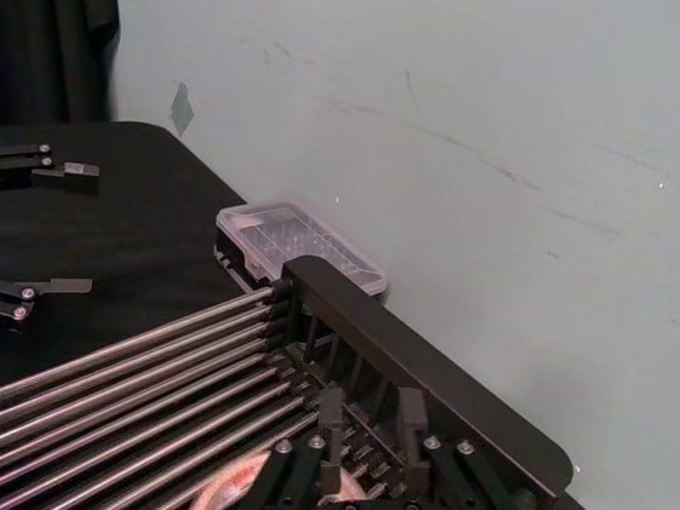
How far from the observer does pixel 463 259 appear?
0.360 meters

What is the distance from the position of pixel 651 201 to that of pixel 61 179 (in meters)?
0.329

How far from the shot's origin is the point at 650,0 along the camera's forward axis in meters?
0.235

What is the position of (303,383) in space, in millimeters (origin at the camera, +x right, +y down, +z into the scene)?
(-26, 93, 347)

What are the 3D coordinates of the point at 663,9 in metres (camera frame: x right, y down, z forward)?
(0.161, -0.122, 0.231)

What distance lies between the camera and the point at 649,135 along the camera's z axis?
24.8 centimetres

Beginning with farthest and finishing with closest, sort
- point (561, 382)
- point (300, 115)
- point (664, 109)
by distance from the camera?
point (300, 115) → point (561, 382) → point (664, 109)

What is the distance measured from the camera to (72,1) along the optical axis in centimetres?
75.0

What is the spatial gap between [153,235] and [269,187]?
0.447 feet

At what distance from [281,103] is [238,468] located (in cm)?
35.7

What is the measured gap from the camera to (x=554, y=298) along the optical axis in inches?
12.19

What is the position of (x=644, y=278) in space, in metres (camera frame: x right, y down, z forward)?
(0.174, 0.013, 0.265)

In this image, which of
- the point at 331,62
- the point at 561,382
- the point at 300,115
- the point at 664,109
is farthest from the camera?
the point at 300,115

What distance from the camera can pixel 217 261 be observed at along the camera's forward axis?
46.8 centimetres

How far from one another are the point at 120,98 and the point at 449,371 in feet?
2.673

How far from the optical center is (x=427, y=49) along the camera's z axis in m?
0.343

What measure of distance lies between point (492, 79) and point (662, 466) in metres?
0.264

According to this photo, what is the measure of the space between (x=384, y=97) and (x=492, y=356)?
0.727 feet

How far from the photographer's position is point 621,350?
0.283 m

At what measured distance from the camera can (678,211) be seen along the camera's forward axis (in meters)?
0.245

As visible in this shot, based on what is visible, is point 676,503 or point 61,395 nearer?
point 61,395

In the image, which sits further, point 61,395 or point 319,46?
point 319,46
